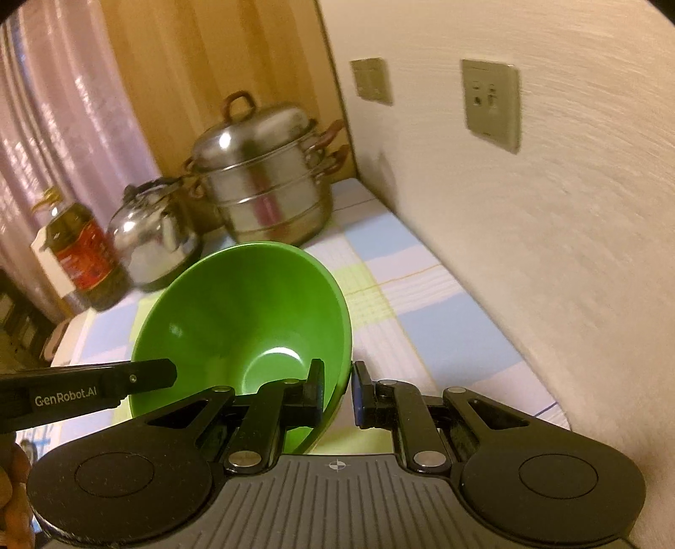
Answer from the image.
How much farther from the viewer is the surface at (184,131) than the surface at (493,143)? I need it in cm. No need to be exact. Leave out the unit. 36
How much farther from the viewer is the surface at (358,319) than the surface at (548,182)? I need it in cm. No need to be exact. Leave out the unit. 25
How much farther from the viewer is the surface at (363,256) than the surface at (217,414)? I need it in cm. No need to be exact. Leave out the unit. 52
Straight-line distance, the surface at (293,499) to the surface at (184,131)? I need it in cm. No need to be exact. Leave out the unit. 83
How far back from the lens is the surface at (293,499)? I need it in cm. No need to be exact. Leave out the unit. 5
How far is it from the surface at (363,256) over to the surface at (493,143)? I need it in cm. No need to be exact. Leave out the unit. 34
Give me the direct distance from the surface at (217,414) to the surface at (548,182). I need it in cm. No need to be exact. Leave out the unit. 31
